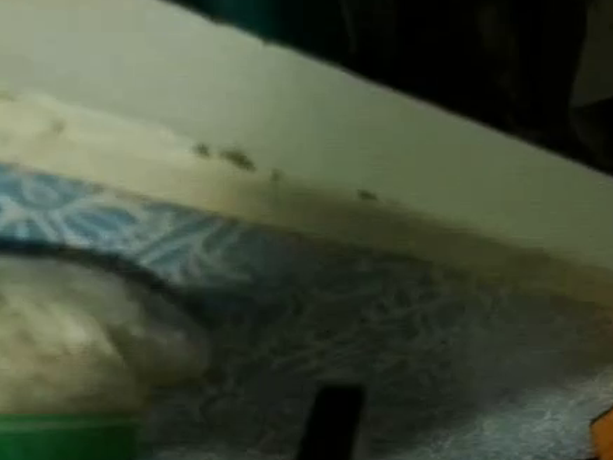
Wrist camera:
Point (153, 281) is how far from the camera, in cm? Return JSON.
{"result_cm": 15.0}
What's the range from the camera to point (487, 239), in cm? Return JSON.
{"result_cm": 15.9}
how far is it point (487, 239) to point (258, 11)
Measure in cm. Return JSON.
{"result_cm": 27.7}
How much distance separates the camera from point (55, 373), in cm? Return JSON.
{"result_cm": 13.5}
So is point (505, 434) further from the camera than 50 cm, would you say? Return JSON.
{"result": false}
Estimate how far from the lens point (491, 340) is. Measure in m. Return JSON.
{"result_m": 0.204}
